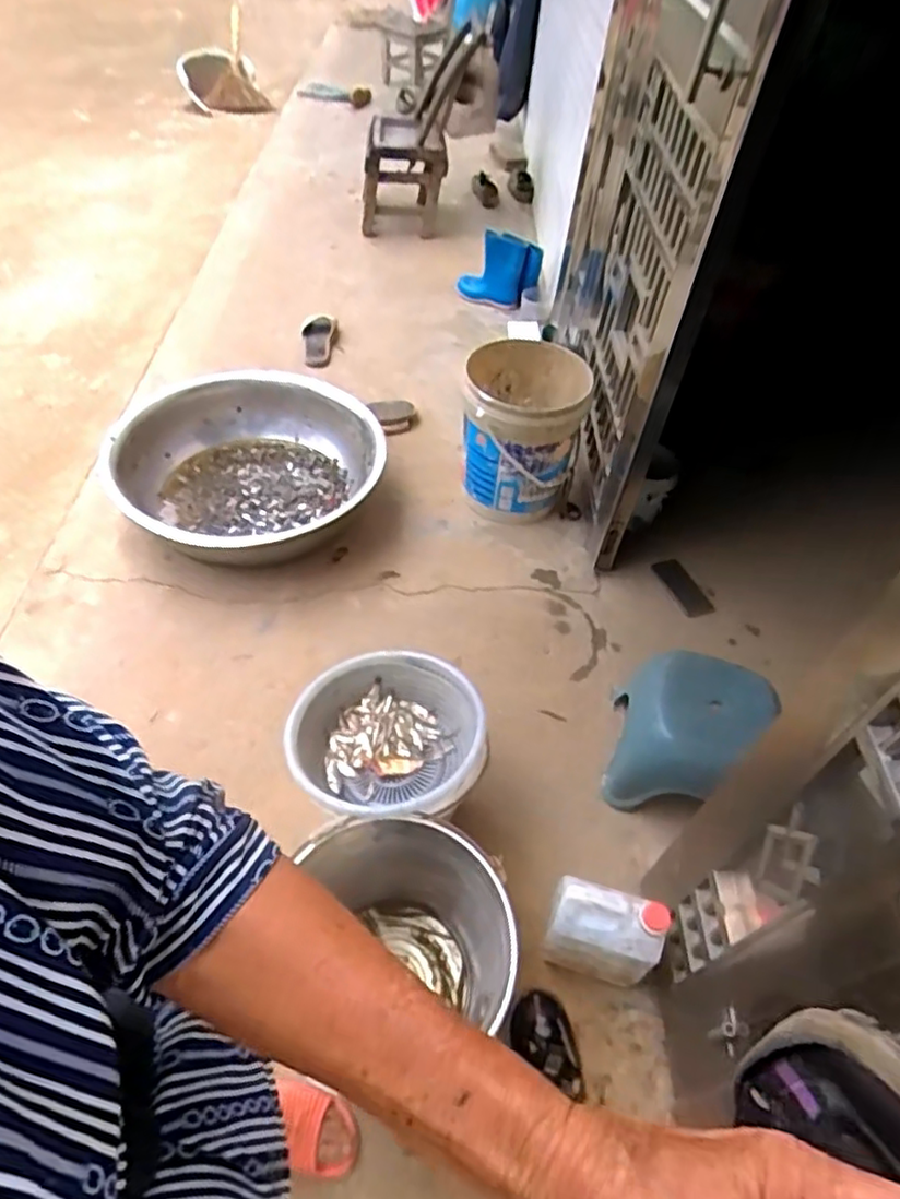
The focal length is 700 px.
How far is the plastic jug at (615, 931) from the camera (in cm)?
105.4
